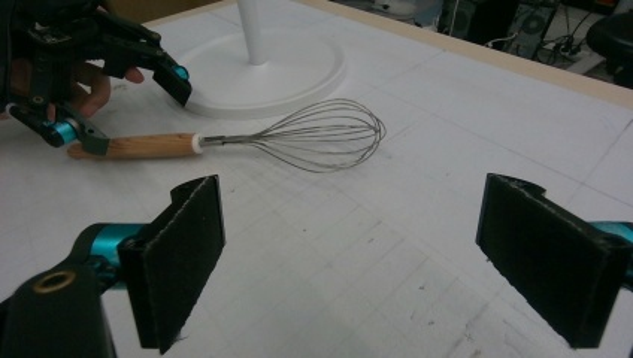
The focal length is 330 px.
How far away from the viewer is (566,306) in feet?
0.226

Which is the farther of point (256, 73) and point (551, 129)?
point (256, 73)

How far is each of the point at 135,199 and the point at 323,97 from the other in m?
0.199

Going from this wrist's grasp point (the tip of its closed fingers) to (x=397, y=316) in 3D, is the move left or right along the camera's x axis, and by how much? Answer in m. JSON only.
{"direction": "right", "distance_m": 0.035}

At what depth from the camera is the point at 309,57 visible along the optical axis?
38.7 centimetres

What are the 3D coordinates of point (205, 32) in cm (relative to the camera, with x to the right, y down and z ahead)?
(-17.1, -22.6, 49.8)

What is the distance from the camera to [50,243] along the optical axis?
0.732 ft

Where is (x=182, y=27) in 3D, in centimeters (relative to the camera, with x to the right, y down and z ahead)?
(-21.4, -24.3, 51.8)

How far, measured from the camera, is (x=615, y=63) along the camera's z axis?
93.7 centimetres

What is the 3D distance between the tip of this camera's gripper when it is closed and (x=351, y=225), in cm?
11.1

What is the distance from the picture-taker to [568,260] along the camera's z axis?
0.221 feet

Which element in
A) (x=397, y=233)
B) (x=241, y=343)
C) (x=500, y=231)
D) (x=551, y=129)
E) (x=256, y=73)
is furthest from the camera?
(x=256, y=73)

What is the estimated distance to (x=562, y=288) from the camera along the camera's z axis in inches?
2.74

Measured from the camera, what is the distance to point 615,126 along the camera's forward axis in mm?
277

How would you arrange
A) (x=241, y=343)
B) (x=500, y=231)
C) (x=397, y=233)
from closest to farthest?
(x=500, y=231)
(x=241, y=343)
(x=397, y=233)

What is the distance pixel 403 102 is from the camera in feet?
1.065

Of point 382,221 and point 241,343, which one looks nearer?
point 241,343

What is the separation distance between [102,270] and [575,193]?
0.278m

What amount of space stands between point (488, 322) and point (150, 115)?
34.1 cm

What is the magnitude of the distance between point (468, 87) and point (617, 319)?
24.0 centimetres

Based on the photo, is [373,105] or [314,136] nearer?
[314,136]

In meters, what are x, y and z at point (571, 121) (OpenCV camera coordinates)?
(0.226, -0.051, 0.285)

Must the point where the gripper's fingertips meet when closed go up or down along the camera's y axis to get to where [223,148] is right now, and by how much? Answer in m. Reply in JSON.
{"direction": "up", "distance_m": 0.033}

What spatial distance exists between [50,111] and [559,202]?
1.183 ft

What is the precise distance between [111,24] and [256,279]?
25.4 cm

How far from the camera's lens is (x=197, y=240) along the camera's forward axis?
8.2 centimetres

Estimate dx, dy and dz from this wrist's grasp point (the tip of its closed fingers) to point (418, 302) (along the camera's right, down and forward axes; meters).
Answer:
(0.048, 0.062, 0.067)
